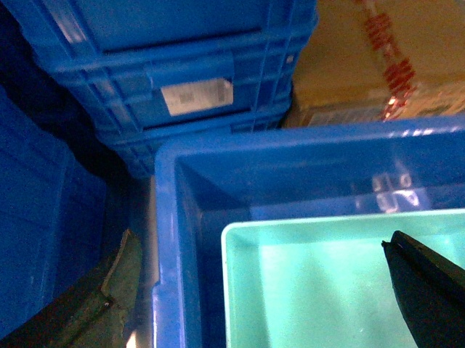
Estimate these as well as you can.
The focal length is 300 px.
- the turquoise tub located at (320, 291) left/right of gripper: right
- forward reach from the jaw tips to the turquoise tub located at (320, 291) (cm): 17.0
